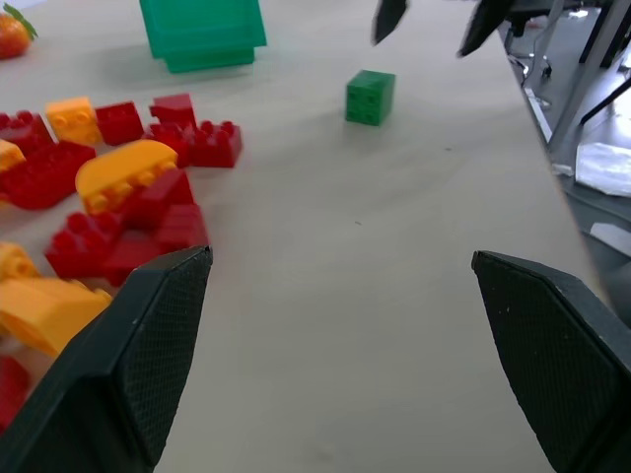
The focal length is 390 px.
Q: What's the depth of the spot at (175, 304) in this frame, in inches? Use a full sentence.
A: The distance from the camera to the spot at (175, 304) is 2.9 in.
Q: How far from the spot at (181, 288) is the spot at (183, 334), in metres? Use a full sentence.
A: The Euclidean distance from the spot at (183, 334) to the spot at (181, 288) measures 0.010 m.
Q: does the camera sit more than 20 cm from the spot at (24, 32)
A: yes
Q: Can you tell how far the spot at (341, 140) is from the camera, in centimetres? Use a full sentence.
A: The camera is separated from the spot at (341, 140) by 31.3 cm.
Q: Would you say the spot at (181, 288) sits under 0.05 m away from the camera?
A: no
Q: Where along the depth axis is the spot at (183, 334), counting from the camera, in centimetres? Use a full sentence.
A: The distance from the camera to the spot at (183, 334) is 7.9 cm.
